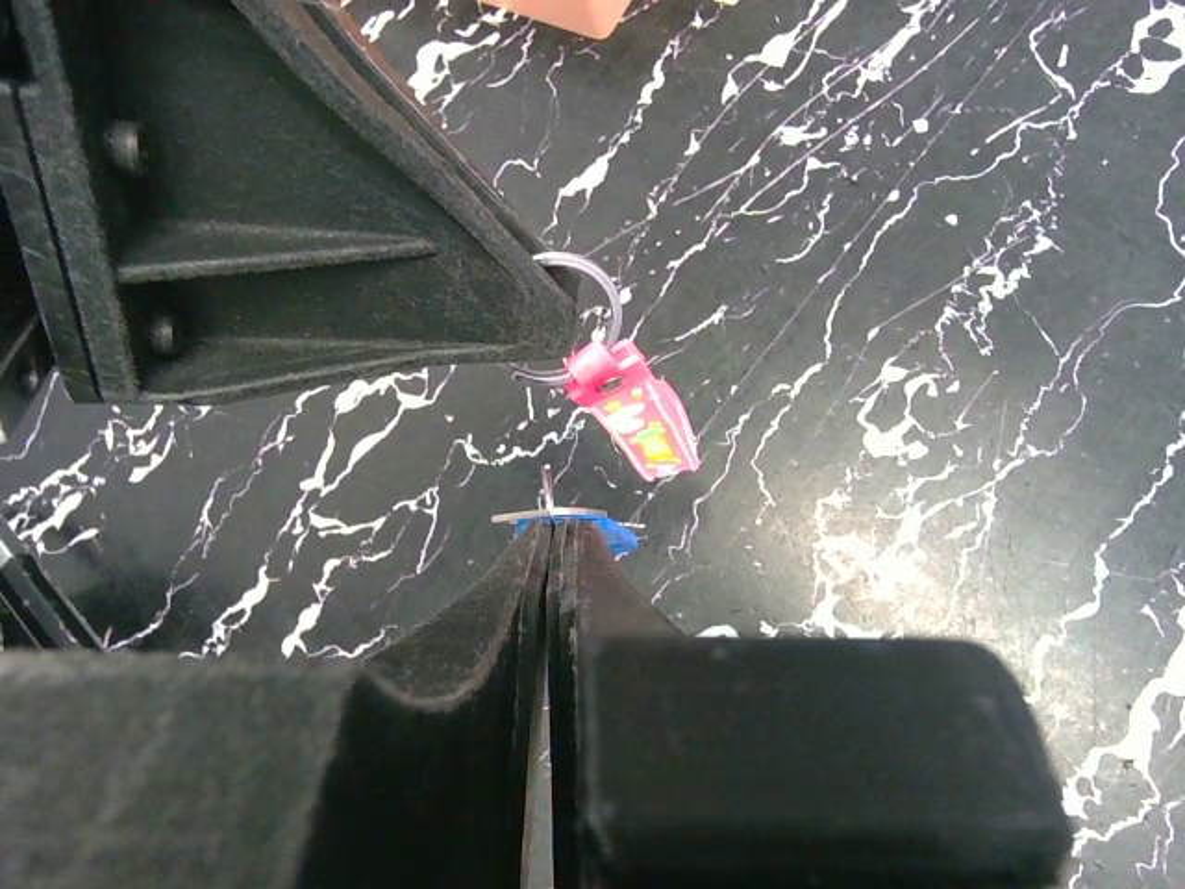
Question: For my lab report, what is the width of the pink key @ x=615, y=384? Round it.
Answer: ~2 centimetres

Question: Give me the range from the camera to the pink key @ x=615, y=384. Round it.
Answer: ~16 centimetres

